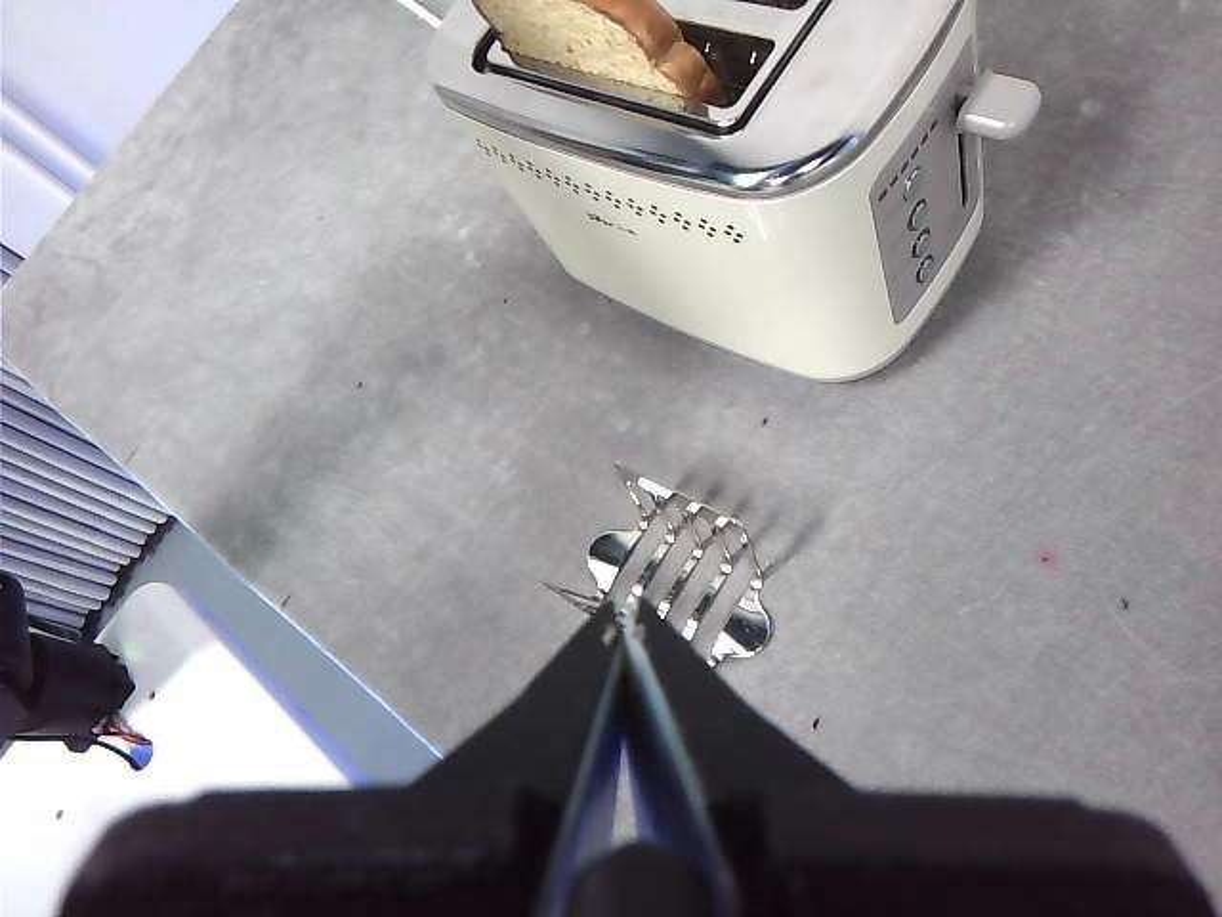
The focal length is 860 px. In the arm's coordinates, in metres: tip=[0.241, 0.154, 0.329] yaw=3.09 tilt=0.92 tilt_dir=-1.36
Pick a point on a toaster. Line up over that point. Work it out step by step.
Toaster: pixel (791, 220)
Spot straight below the gripper: (846, 847)
Error right in the image ≈ 0.018 m, ignoring height (the point only appears left of the landing spot because of the viewpoint)
Error up in the image ≈ 0.210 m
Image right, in the arm's axes = (cos(yaw), sin(yaw)) = (cos(3.09), sin(3.09)) = (-0.999, 0.052)
Image up, in the arm's axes = (-sin(yaw), cos(yaw)) = (-0.052, -0.999)
Move = error right · image right + error up · image up = 0.018 · (-0.999, 0.052) + 0.210 · (-0.052, -0.999) = (-0.029, -0.209) m
New position = tip + move = (0.241, 0.154) + (-0.029, -0.209) = (0.212, -0.055) m
Length of the move = √((-0.029)² + (-0.209)²) = 0.211 m
Lined up before the move (within 0.02 m)? 0.211 ≥ 0.02, so no
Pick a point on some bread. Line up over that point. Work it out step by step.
Bread: pixel (631, 42)
Spot straight below the gripper: (846, 847)
Error right in the image ≈ -0.031 m
Error up in the image ≈ 0.270 m
Image right, in the arm's axes = (cos(yaw), sin(yaw)) = (cos(3.09), sin(3.09)) = (-0.999, 0.052)
Image up, in the arm's axes = (-sin(yaw), cos(yaw)) = (-0.052, -0.999)
Move = error right · image right + error up · image up = -0.031 · (-0.999, 0.052) + 0.270 · (-0.052, -0.999) = (0.017, -0.271) m
New position = tip + move = (0.241, 0.154) + (0.017, -0.271) = (0.258, -0.117) m
Length of the move = √(0.017² + (-0.271)²) = 0.272 m
Lined up before the move (within 0.02 m)? 0.272 ≥ 0.02, so no
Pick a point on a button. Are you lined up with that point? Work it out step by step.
Button: pixel (913, 182)
Spot straight below the gripper: (846, 847)
Error right in the image ≈ 0.068 m
Error up in the image ≈ 0.240 m
Image right, in the arm's axes = (cos(yaw), sin(yaw)) = (cos(3.09), sin(3.09)) = (-0.999, 0.052)
Image up, in the arm's axes = (-sin(yaw), cos(yaw)) = (-0.052, -0.999)
Move = error right · image right + error up · image up = 0.068 · (-0.999, 0.052) + 0.240 · (-0.052, -0.999) = (-0.080, -0.236) m
New position = tip + move = (0.241, 0.154) + (-0.080, -0.236) = (0.161, -0.082) m
Length of the move = √((-0.080)² + (-0.236)²) = 0.249 m
Lined up (within 0.02 m)? 0.249 ≥ 0.02, so no
